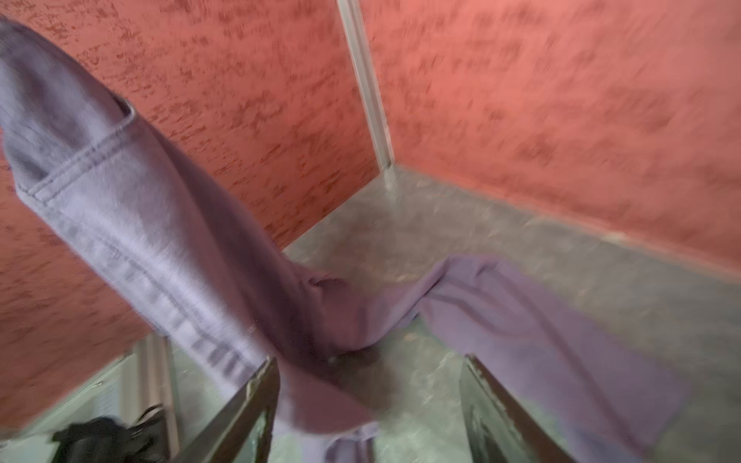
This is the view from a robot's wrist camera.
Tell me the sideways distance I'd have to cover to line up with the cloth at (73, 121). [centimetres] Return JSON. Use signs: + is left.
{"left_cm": 18.3}
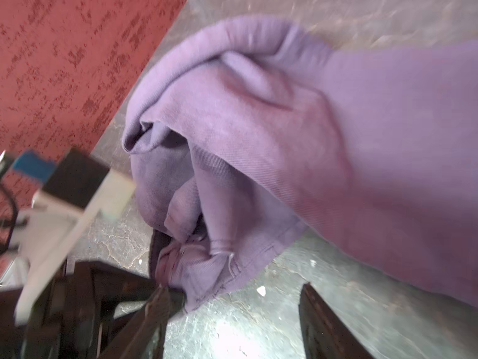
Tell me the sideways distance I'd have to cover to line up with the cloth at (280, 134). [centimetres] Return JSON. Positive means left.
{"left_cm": -4.2}
